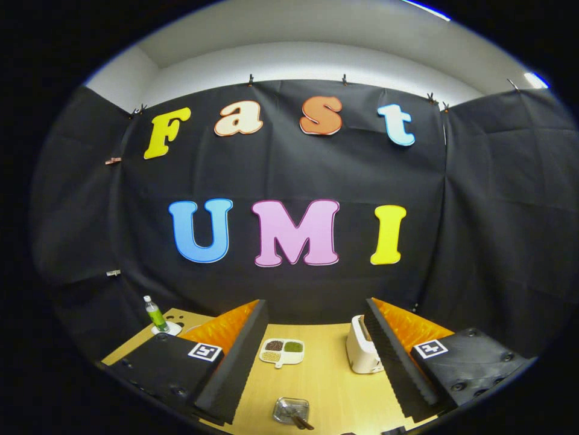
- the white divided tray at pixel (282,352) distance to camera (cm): 56.3
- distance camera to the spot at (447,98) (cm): 73.1
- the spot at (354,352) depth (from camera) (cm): 43.2
